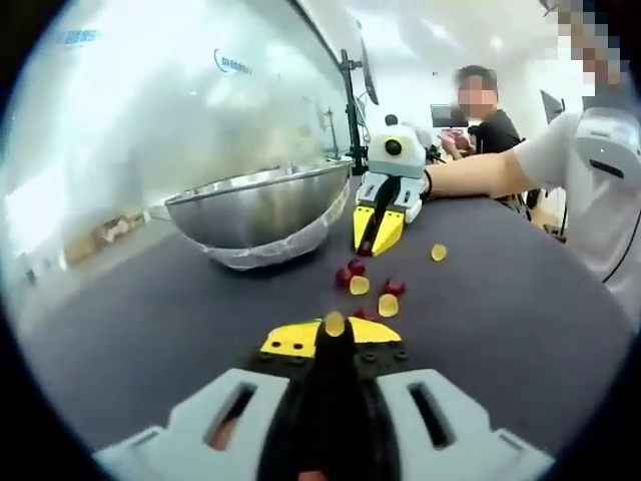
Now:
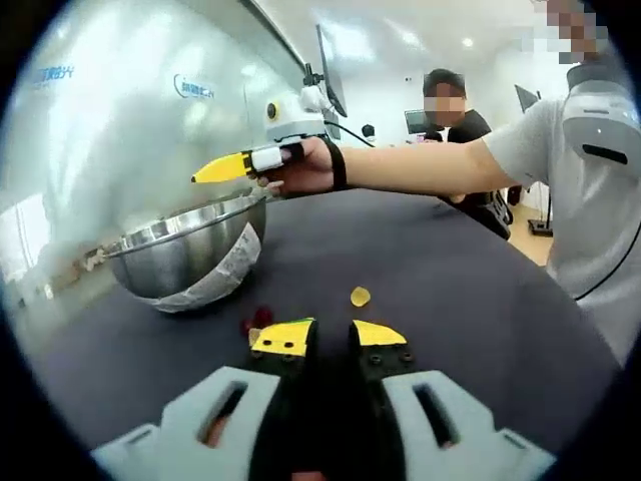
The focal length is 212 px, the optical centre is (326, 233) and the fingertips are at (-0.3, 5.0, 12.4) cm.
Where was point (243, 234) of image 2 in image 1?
[336, 192]
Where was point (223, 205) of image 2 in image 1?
[296, 168]
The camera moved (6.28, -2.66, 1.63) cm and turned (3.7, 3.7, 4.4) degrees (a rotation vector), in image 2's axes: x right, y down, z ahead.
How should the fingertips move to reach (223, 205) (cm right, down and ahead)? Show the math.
In image 1: (296, 168)
Lens distortion: too large to triangulate
Depth by eye ~ 27.8 cm
Right of the camera ~ -14.8 cm
Down from the camera ~ -4.0 cm
From the fingertips = (right, down, depth) - fingertips = (-14.8, -4.0, 27.8) - (-0.3, 5.0, 12.4) = (-14.5, -9.0, 15.4) cm
If I closed now, would that point be between the fingertips? no
